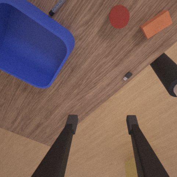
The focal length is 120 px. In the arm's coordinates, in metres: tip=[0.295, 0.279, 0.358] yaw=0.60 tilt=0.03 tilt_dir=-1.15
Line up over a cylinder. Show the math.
Cylinder: pixel (119, 16)
Spot straight below the gripper: (104, 43)
Gap right in the picture ≈ 0.035 m
Gap up in the picture ≈ 0.076 m
Picture right, in the arm's axes = (cos(yaw), sin(yaw)) = (cos(0.60), sin(0.60)) = (0.825, 0.565)
Picture up, in the arm's axes = (-sin(yaw), cos(yaw)) = (-0.565, 0.825)
Move = gap right × picture right + gap up × picture up = 0.035 × (0.825, 0.565) + 0.076 × (-0.565, 0.825) = (-0.014, 0.082) m
Target = tip + move = (0.295, 0.279) + (-0.014, 0.082) = (0.281, 0.361) m
Length of the move = √((-0.014)² + 0.082²) = 0.083 m
Lined up before the move (within 0.02 m)? 0.083 ≥ 0.02, so no
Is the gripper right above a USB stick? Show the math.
USB stick: pixel (127, 75)
Spot straight below the gripper: (104, 43)
Gap right in the picture ≈ 0.082 m
Gap up in the picture ≈ -0.103 m
Picture right, in the arm's axes = (cos(yaw), sin(yaw)) = (cos(0.60), sin(0.60)) = (0.825, 0.565)
Picture up, in the arm's axes = (-sin(yaw), cos(yaw)) = (-0.565, 0.825)
Move = gap right × picture right + gap up × picture up = 0.082 × (0.825, 0.565) + (-0.103) × (-0.565, 0.825) = (0.126, -0.039) m
Target = tip + move = (0.295, 0.279) + (0.126, -0.039) = (0.421, 0.240) m
Length of the move = √(0.126² + (-0.039)²) = 0.132 m
Lined up (within 0.02 m)? 0.132 ≥ 0.02, so no
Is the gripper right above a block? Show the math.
Block: pixel (156, 24)
Spot straight below the gripper: (104, 43)
Gap right in the picture ≈ 0.133 m
Gap up in the picture ≈ 0.059 m
Picture right, in the arm's axes = (cos(yaw), sin(yaw)) = (cos(0.60), sin(0.60)) = (0.825, 0.565)
Picture up, in the arm's axes = (-sin(yaw), cos(yaw)) = (-0.565, 0.825)
Move = gap right × picture right + gap up × picture up = 0.133 × (0.825, 0.565) + 0.059 × (-0.565, 0.825) = (0.076, 0.124) m
Target = tip + move = (0.295, 0.279) + (0.076, 0.124) = (0.371, 0.403) m
Length of the move = √(0.076² + 0.124²) = 0.145 m
Lined up (within 0.02 m)? 0.145 ≥ 0.02, so no
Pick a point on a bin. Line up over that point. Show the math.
Bin: pixel (27, 42)
Spot straight below the gripper: (104, 43)
Gap right in the picture ≈ -0.229 m
Gap up in the picture ≈ 0.000 m
Picture right, in the arm's axes = (cos(yaw), sin(yaw)) = (cos(0.60), sin(0.60)) = (0.825, 0.565)
Picture up, in the arm's axes = (-sin(yaw), cos(yaw)) = (-0.565, 0.825)
Move = gap right × picture right + gap up × picture up = -0.229 × (0.825, 0.565) + 0.000 × (-0.565, 0.825) = (-0.189, -0.129) m
Target = tip + move = (0.295, 0.279) + (-0.189, -0.129) = (0.106, 0.150) m
Length of the move = √((-0.189)² + (-0.129)²) = 0.229 m
Lined up before the move (within 0.02 m)? 0.229 ≥ 0.02, so no
